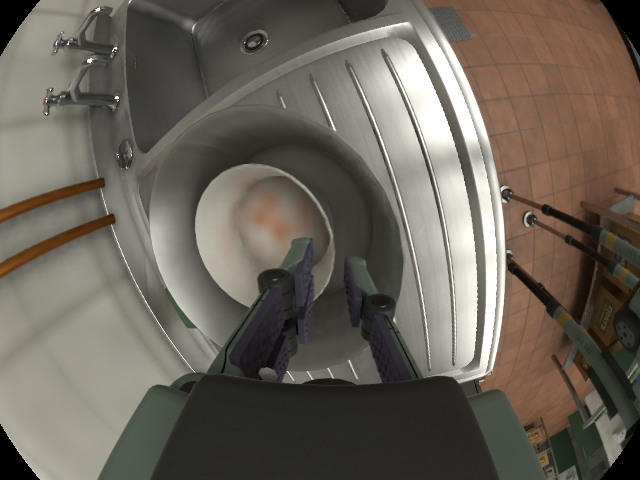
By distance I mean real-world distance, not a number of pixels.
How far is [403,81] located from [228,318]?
1.075 feet

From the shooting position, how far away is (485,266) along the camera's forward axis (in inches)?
9.03

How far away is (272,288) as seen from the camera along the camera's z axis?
84mm

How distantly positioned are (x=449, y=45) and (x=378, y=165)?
18.0 centimetres

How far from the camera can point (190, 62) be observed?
0.441m

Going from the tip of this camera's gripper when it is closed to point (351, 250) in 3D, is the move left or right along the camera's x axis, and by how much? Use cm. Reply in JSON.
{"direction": "right", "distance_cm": 2.8}

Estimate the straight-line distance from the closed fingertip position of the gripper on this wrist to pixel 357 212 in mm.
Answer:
106

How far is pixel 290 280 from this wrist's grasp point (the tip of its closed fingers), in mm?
45

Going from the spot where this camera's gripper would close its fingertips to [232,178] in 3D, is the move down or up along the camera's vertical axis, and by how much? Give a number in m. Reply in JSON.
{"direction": "up", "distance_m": 0.081}

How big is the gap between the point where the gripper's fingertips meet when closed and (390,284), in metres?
0.047

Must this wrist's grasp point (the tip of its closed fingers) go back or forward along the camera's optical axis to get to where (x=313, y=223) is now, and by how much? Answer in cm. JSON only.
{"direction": "forward", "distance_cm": 9.7}

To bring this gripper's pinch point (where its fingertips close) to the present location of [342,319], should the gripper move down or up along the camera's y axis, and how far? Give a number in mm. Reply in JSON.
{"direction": "down", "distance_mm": 51}

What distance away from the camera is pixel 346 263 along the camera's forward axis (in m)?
0.136

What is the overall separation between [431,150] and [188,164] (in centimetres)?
24.6

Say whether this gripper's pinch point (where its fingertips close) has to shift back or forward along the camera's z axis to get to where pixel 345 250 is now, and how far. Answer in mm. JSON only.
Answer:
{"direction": "forward", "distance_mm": 103}

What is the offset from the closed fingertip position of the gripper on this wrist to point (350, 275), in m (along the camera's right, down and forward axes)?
(0.011, -0.006, -0.010)

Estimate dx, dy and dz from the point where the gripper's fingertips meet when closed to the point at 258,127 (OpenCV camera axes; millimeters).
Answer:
(-53, -112, 22)

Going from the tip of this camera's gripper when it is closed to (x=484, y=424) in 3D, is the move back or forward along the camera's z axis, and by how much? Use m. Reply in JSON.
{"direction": "back", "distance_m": 0.107}

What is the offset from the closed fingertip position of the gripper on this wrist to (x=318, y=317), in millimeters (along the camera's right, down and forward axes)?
(-7, 58, 100)

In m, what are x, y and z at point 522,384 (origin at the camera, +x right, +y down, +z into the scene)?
(2.119, 1.512, 1.264)
